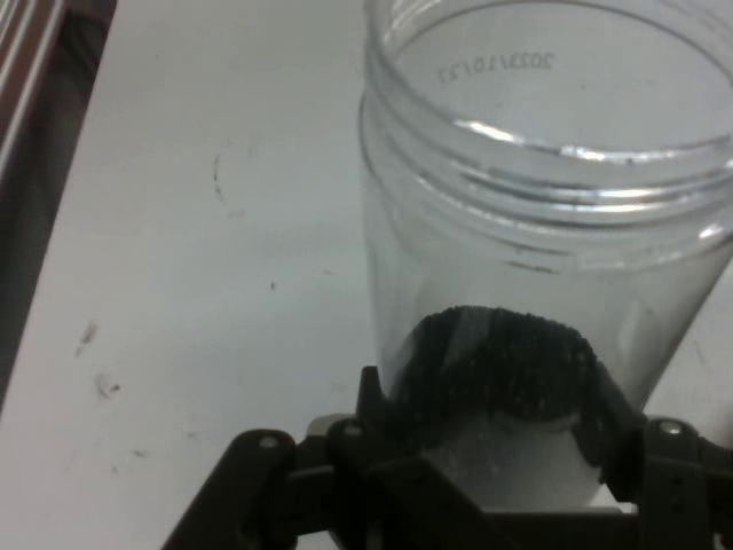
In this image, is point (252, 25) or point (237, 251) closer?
point (237, 251)

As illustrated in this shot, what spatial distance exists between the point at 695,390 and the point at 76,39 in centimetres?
76.2

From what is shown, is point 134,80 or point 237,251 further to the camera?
point 134,80

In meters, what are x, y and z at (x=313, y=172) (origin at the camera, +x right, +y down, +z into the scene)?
(-0.032, -0.061, 0.410)

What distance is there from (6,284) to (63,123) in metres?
0.28

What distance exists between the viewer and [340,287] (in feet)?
1.18

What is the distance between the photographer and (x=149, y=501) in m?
0.32

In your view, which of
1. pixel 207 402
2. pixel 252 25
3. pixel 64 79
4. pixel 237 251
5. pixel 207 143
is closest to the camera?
pixel 207 402

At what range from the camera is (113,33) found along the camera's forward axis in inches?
21.05

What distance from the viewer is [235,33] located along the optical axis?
1.651 feet

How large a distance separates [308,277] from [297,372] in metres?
0.06

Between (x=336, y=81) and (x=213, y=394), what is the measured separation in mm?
223

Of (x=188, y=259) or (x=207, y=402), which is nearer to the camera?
(x=207, y=402)

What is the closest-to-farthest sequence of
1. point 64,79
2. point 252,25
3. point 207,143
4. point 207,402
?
point 207,402
point 207,143
point 252,25
point 64,79

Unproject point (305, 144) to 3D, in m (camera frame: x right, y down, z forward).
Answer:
(-0.038, -0.080, 0.425)

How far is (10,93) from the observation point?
0.63m

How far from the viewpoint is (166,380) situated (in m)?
0.35

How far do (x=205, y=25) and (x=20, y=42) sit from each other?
0.823 ft

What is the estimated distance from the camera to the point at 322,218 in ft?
1.28

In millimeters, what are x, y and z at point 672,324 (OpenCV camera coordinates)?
(140, 23, 319)

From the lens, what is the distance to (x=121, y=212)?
423 millimetres

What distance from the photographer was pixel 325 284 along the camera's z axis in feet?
1.19

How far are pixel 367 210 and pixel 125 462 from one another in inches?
6.94
